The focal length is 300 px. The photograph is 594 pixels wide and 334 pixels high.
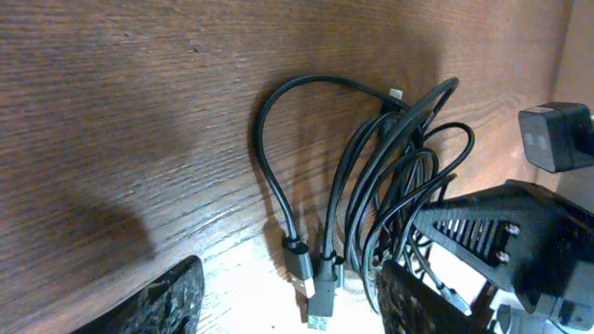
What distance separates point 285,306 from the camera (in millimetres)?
152

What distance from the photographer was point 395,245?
0.643ft

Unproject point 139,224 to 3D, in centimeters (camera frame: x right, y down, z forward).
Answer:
(-5.0, 1.8, 9.4)

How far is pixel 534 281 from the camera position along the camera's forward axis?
18.6cm

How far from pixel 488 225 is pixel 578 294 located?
0.183 feet

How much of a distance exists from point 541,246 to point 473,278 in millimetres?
306

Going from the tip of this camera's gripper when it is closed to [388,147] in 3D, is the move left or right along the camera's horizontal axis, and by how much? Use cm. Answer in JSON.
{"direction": "right", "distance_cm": 4.6}

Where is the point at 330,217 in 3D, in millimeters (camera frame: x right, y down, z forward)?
(16, 24, 145)

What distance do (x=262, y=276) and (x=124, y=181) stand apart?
7.4 centimetres

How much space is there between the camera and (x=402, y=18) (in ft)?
0.583

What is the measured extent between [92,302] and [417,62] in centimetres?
21.1

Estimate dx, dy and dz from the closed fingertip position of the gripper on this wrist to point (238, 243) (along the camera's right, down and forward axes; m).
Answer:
(-0.023, -0.003, 0.028)

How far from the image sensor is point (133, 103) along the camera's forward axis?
0.087 m

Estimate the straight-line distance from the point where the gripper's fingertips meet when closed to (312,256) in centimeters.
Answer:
6.5

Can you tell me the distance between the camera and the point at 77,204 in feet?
0.268

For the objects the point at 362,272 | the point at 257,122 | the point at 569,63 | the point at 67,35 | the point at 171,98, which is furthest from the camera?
the point at 569,63

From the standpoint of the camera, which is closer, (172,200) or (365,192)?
(172,200)

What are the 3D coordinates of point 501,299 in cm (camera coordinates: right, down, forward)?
(32.6, 21.1, 47.8)

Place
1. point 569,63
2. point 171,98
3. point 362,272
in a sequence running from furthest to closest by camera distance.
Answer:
1. point 569,63
2. point 362,272
3. point 171,98

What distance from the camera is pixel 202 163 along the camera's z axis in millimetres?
106

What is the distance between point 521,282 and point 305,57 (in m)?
0.195

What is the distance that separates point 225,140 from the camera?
11.0 centimetres

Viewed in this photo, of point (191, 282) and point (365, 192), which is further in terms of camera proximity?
point (365, 192)

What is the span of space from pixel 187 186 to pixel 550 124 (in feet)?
0.707

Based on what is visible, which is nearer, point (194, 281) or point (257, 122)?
point (194, 281)

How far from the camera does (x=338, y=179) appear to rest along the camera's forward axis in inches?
5.72

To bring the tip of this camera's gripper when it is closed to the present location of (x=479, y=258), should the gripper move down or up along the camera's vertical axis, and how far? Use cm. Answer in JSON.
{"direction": "down", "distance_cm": 2.7}
